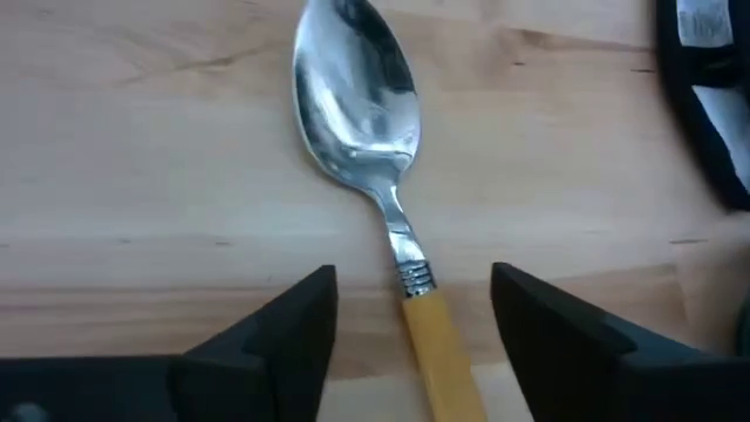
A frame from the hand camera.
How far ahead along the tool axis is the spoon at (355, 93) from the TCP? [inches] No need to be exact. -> 1 inch along the approach axis.
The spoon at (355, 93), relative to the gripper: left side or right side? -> I'm going with left.
